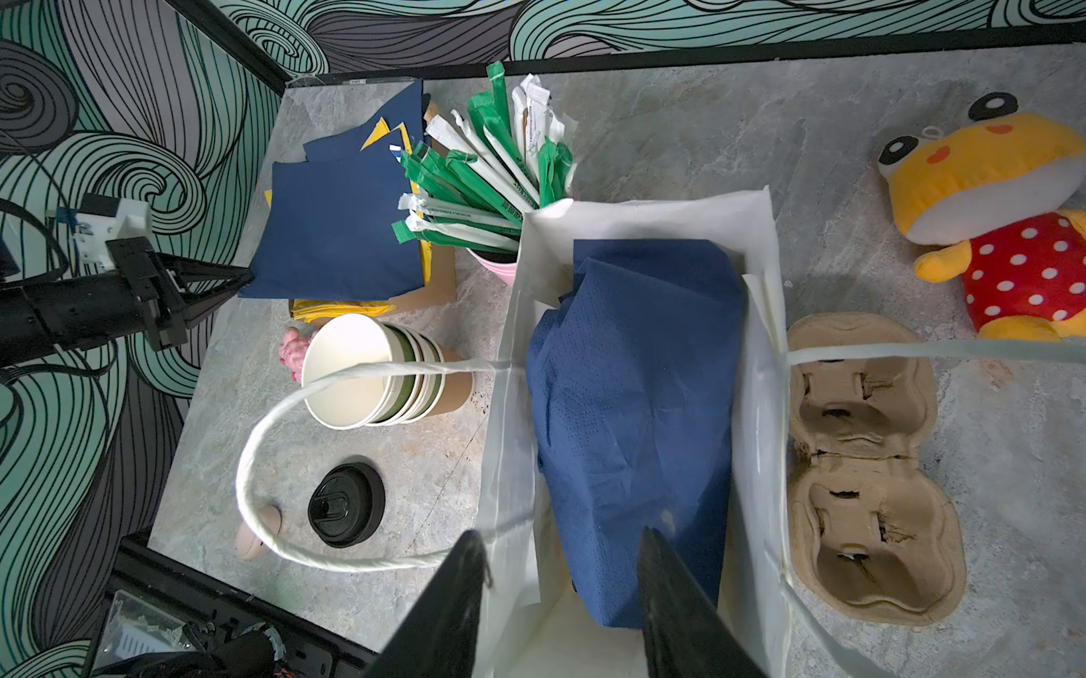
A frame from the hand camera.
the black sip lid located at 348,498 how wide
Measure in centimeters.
Roughly 8.5 cm.
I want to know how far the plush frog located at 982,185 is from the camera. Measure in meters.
Roughly 0.300 m.
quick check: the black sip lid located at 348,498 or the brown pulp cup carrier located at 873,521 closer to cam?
The brown pulp cup carrier.
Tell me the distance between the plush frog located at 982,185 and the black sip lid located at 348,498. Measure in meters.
Roughly 0.669 m.
